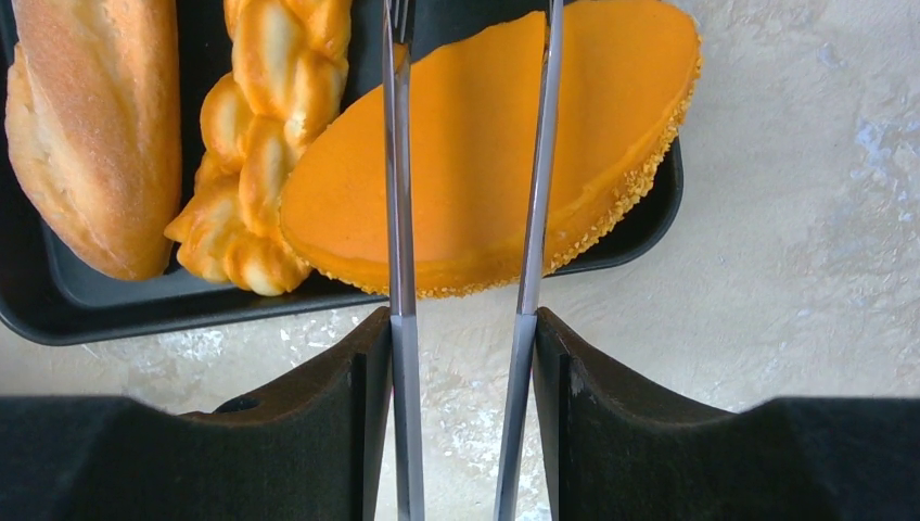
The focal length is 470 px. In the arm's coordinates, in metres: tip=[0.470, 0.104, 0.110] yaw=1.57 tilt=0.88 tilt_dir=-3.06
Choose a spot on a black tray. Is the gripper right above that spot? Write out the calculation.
Black tray: pixel (68, 306)
Where the gripper would land: (483, 294)
Gap right in the image ≈ -0.224 m
Gap up in the image ≈ -0.007 m
Image right, in the arm's axes = (cos(yaw), sin(yaw)) = (cos(1.57), sin(1.57)) = (0.001, 1.000)
Image up, in the arm's axes = (-sin(yaw), cos(yaw)) = (-1.000, 0.001)
Move = gap right * image right + gap up * image up = -0.224 * (0.001, 1.000) + (-0.007) * (-1.000, 0.001) = (0.007, -0.224) m
Goal = tip + move = (0.470, 0.104) + (0.007, -0.224) = (0.477, -0.120) m
Distance to move = sqrt(0.007^2 + (-0.224)^2) = 0.224 m
Lined up (within 0.02 m)? 0.224 >= 0.02, so no
